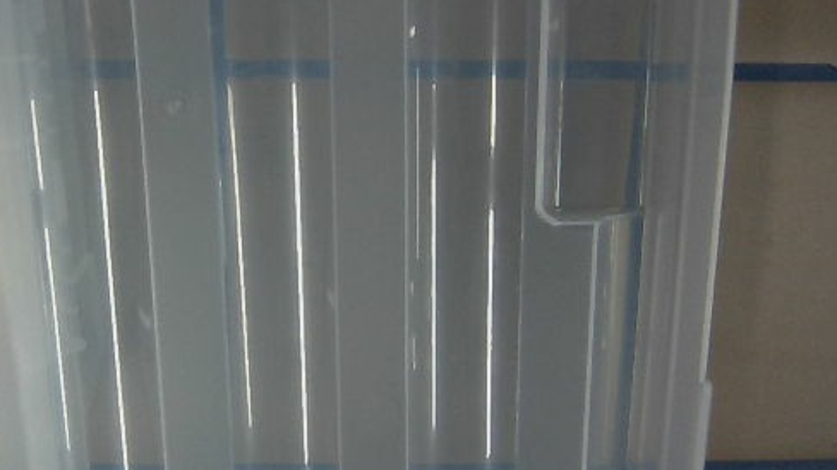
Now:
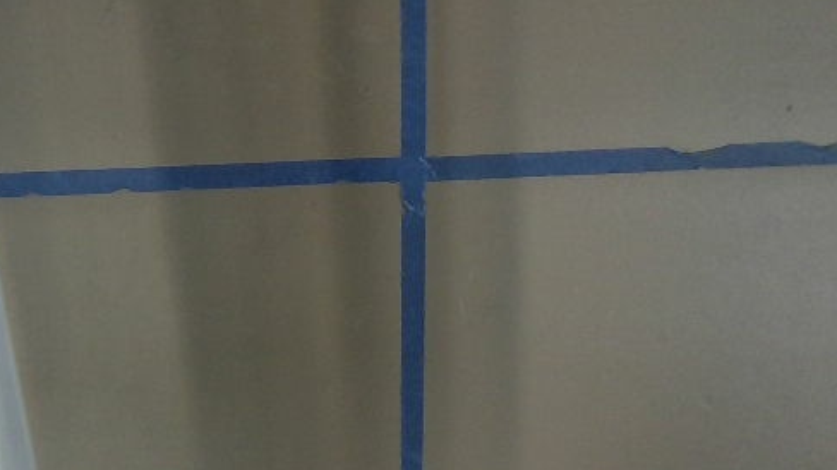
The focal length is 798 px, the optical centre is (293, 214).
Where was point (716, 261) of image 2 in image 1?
out of view
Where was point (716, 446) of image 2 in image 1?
out of view
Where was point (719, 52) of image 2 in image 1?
out of view
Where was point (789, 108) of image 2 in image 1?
out of view
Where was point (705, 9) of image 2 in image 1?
out of view
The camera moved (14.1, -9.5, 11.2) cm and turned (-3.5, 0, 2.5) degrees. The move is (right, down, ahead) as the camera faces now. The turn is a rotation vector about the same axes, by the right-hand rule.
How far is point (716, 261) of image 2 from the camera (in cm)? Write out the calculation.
Match in image 1: out of view, so can't triangulate
Estimated depth ≈ 33.1 cm
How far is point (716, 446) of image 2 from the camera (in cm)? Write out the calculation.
Match in image 1: out of view, so can't triangulate
Estimated depth ≈ 35.5 cm
